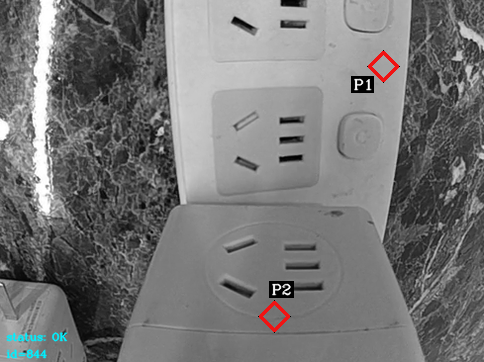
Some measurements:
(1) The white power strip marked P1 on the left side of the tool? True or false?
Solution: False.
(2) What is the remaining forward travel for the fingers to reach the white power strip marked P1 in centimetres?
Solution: 4.6 cm.
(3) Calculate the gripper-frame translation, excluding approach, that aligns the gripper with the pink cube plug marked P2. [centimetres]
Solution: Right by 0.1 cm, up by 3.3 cm.
